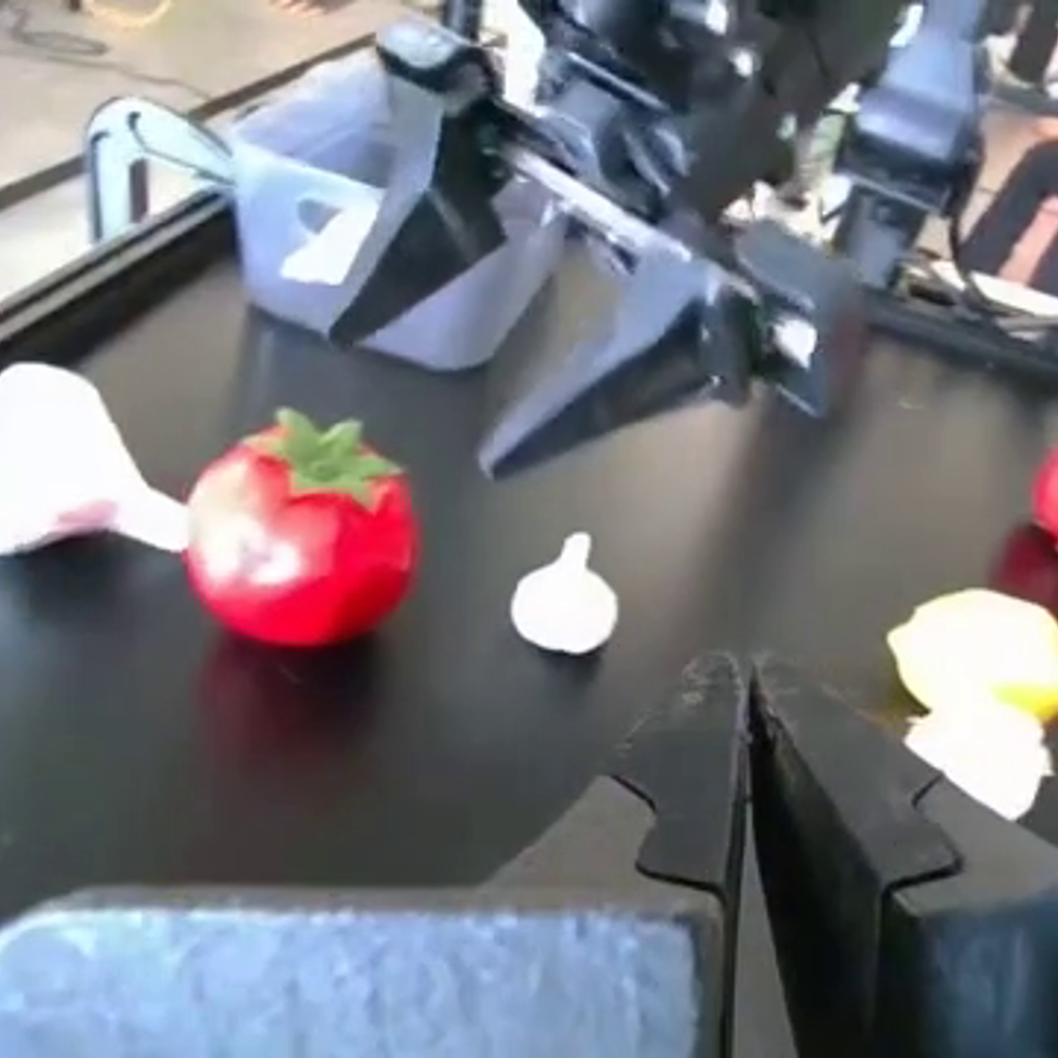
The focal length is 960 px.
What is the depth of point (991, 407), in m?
0.592
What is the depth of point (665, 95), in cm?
25.6
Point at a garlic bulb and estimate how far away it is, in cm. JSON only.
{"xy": [562, 612], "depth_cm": 32.8}
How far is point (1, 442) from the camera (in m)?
0.288
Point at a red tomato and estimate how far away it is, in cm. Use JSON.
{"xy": [301, 539], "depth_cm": 27.3}
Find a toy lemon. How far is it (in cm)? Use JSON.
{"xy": [983, 648], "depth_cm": 34.0}
